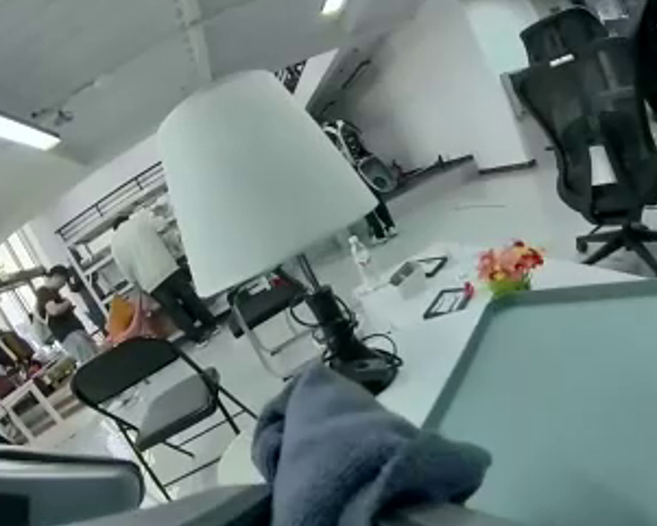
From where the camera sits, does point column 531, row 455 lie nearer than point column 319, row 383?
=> no
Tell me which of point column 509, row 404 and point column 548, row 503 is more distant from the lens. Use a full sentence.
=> Between point column 509, row 404 and point column 548, row 503, the one lying at greater depth is point column 509, row 404.
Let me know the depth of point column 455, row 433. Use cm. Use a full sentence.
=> Point column 455, row 433 has a depth from the camera of 26.4cm.
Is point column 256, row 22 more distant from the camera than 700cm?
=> no
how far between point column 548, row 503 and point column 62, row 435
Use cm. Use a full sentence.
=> Measured point to point, point column 548, row 503 and point column 62, row 435 are 421.9cm apart.
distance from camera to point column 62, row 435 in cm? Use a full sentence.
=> In camera coordinates, point column 62, row 435 has a depth of 259.0cm.
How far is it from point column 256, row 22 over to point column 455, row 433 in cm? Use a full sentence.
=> The actual distance between point column 256, row 22 and point column 455, row 433 is close to 395.4cm.
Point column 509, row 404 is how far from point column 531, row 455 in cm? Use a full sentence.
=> The 3D distance between point column 531, row 455 and point column 509, row 404 comes to 5.9cm.
